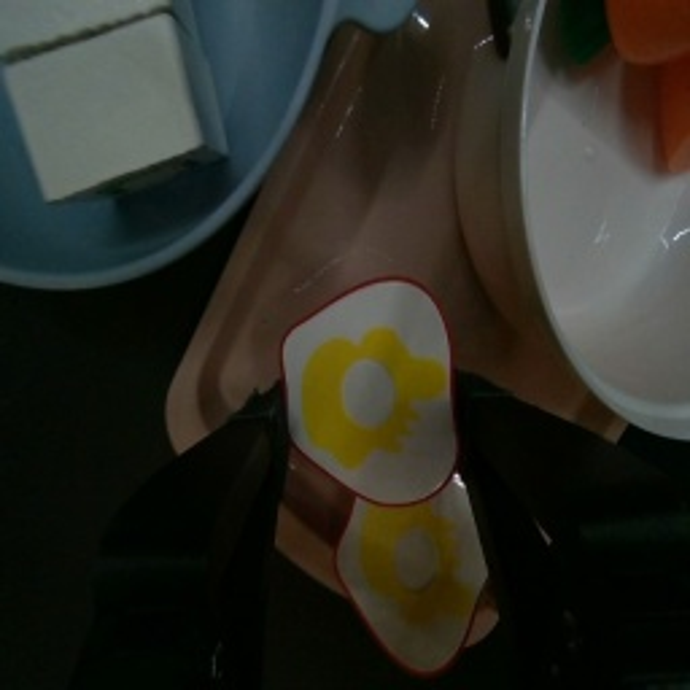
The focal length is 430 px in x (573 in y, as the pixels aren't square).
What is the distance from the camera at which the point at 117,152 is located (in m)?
0.097

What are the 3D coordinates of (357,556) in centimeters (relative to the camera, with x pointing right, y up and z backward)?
(0.3, -5.3, -13.9)

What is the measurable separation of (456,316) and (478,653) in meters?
0.113

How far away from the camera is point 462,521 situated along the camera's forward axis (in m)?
0.142

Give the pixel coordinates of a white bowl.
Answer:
(607, 246)

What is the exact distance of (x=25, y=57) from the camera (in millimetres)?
94

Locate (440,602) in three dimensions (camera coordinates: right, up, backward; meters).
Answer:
(0.031, -0.065, -0.141)

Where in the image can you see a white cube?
(111, 111)

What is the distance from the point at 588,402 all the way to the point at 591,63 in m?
0.091

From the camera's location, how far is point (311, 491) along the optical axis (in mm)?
154

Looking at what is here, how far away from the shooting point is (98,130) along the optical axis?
96 millimetres

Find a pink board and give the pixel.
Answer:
[273,284]

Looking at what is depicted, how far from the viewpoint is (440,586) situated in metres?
0.142

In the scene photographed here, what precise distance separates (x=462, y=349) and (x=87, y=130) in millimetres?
123

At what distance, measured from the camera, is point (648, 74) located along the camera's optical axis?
14.2 cm

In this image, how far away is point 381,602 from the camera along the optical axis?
140 millimetres

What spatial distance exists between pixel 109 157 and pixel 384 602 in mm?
126
